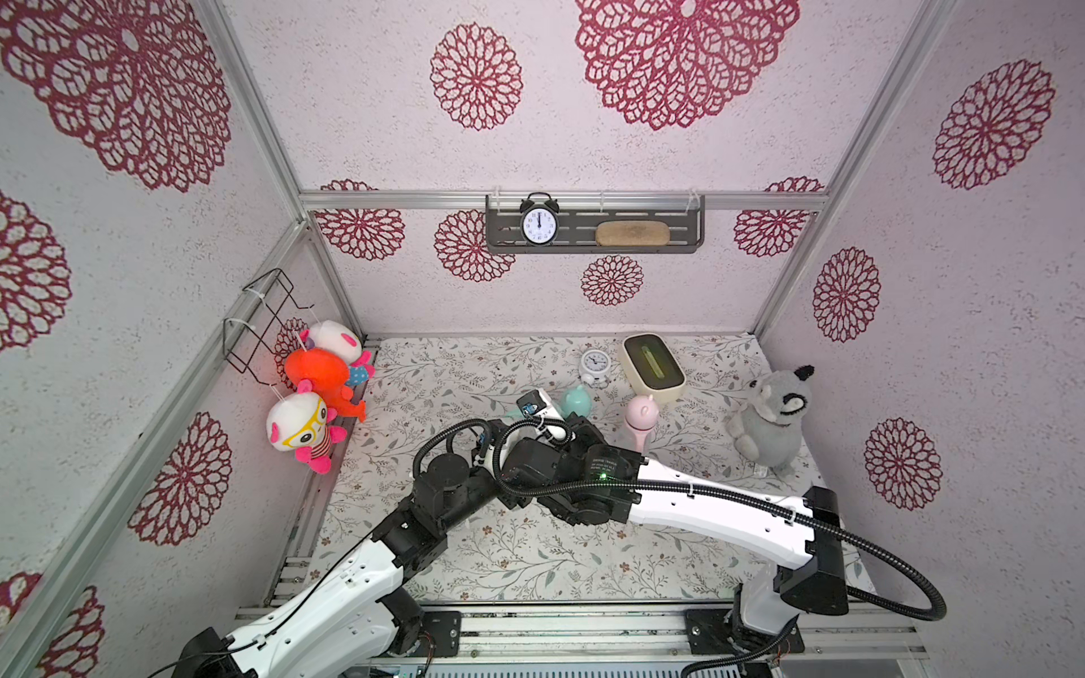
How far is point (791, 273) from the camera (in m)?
1.09
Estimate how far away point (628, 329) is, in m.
1.27
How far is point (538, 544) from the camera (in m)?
0.86
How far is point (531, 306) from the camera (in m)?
1.21
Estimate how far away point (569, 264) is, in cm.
111.0
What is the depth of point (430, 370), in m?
1.16
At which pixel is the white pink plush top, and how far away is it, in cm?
(325, 335), 95.4 cm
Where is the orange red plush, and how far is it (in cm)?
(324, 368), 90.9 cm
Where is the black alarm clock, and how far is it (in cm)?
(539, 224), 91.4 cm
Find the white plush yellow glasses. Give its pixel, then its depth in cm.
(300, 422), 81.7 cm
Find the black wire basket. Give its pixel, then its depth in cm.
(242, 341), 74.5 cm
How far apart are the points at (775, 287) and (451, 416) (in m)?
0.93
